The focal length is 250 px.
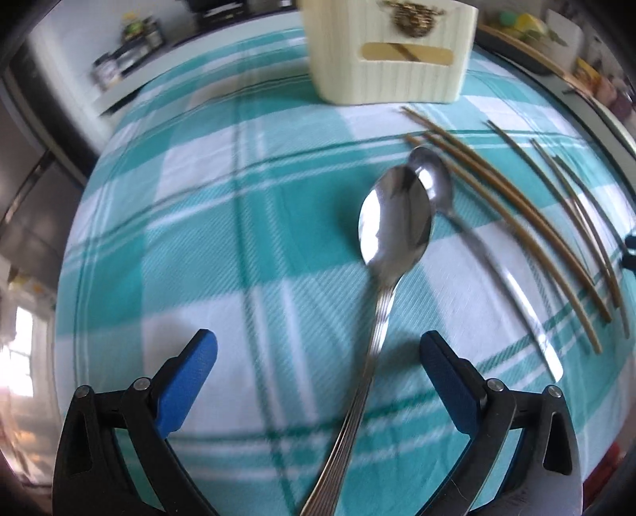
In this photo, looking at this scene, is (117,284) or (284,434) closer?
(284,434)

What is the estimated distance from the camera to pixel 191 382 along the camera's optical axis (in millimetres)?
82

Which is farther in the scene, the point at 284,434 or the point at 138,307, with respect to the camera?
the point at 138,307

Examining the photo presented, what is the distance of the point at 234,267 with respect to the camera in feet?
0.455

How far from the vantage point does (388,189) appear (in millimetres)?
129

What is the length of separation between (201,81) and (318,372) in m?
0.448

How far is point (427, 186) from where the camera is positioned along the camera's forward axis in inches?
5.29

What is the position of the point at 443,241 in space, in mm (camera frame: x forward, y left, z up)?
(132, -76, 13)

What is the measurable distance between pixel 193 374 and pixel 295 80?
1.026 feet

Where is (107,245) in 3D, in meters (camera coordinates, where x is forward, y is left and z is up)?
(0.163, 0.190, 0.016)

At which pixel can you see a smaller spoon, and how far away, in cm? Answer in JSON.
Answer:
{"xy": [433, 179], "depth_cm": 13.4}

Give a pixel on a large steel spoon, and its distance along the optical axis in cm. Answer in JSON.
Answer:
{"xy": [394, 222], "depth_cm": 12.7}

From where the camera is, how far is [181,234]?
0.154 meters

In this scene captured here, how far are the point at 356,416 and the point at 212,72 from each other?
1.656 feet

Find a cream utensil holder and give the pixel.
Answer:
[390,56]

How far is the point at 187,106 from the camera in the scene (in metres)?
0.253

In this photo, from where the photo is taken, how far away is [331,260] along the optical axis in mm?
134

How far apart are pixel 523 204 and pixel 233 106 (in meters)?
0.296

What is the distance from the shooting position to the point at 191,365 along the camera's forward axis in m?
0.084

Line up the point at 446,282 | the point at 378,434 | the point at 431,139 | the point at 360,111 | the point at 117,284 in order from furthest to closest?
1. the point at 360,111
2. the point at 431,139
3. the point at 117,284
4. the point at 446,282
5. the point at 378,434
